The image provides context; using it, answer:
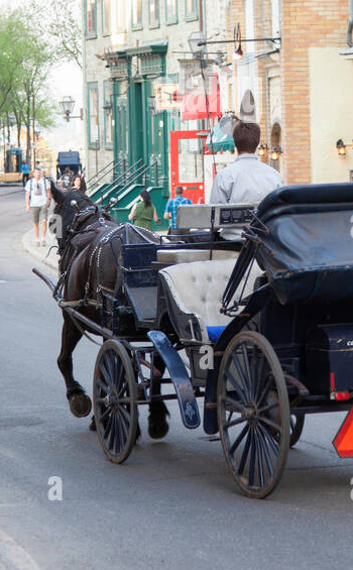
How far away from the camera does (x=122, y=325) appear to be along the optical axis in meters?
10.8

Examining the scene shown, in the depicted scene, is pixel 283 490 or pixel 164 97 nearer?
pixel 283 490

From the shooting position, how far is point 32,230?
45410 mm

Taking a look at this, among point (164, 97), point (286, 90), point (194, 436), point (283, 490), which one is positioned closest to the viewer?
point (283, 490)

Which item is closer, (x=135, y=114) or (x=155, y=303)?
(x=155, y=303)

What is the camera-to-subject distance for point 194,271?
31.9 feet

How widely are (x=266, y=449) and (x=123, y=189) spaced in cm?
3756

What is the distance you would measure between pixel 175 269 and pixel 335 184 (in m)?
1.40

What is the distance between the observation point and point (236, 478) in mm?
9174

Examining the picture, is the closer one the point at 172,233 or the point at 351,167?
the point at 172,233

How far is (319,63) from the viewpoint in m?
25.6

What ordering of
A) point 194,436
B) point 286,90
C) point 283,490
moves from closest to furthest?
1. point 283,490
2. point 194,436
3. point 286,90

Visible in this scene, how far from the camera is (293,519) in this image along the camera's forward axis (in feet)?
28.0

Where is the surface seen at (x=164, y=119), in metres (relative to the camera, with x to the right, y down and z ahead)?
(-0.35, -4.96, 47.95)

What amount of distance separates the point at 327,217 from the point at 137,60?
43.7 m

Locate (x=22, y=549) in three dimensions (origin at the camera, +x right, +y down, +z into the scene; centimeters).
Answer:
(-75, 129, 802)

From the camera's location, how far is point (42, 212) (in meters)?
42.6

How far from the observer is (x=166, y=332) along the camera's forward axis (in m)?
10.1

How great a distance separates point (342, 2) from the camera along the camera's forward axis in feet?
83.7

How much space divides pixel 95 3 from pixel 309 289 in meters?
51.3

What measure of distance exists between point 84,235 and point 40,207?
29.7m

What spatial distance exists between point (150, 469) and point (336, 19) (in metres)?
16.6

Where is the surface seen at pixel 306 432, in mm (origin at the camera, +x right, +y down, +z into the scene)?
(930, 1051, 11614)
